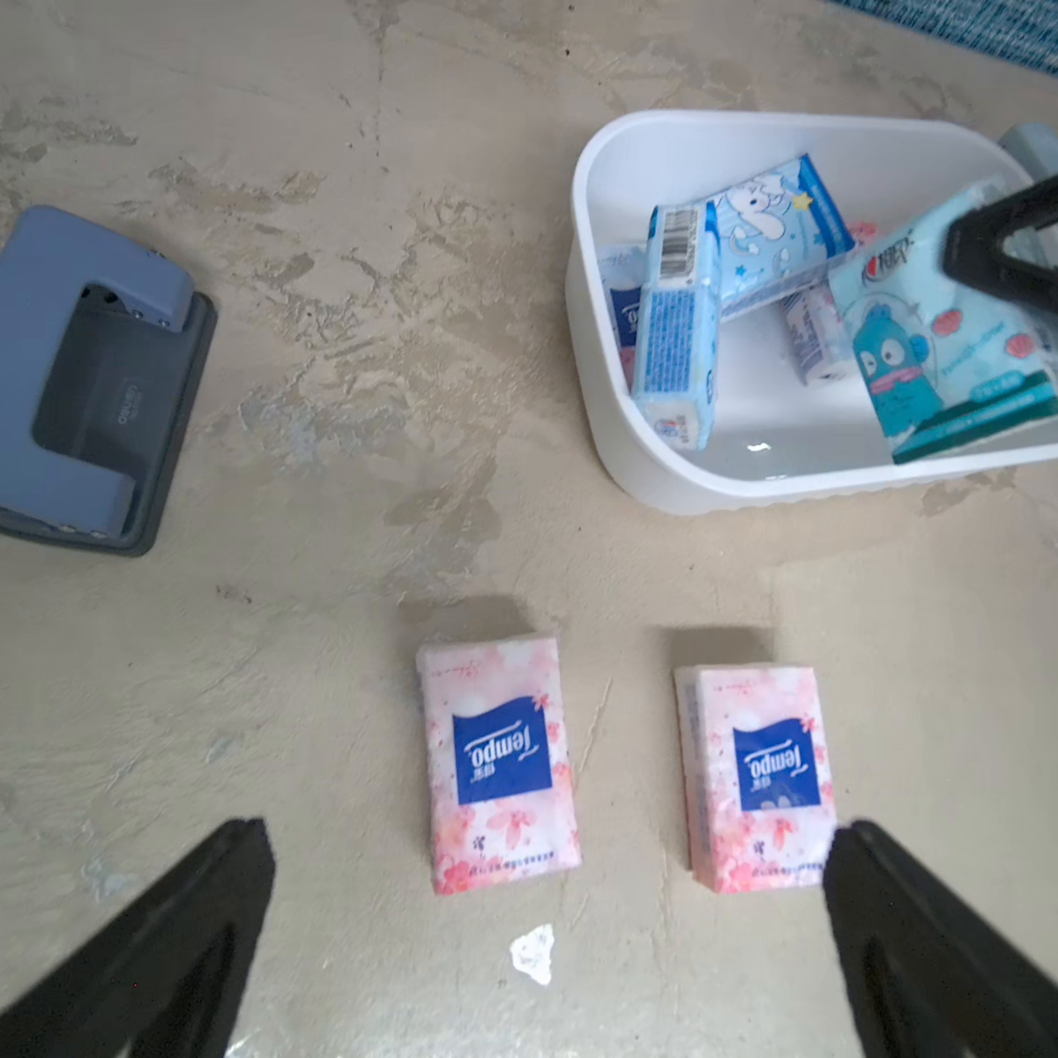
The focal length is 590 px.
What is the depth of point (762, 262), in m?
0.272
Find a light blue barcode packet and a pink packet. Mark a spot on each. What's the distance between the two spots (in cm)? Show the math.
Light blue barcode packet: at (673, 391), depth ≈ 20.2 cm
Pink packet: at (502, 802), depth ≈ 19.6 cm
Offset in the image plane ≈ 14.1 cm
Depth offset = 20.2 - 19.6 = 0.6 cm
Distance = sqrt(offset in the image plane^2 + depth offset^2) = sqrt(14.1^2 + 0.6^2) = 14.1 cm
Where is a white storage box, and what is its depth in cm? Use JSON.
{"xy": [796, 443], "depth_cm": 29.1}
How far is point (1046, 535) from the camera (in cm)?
31.1
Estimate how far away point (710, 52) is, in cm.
36.2
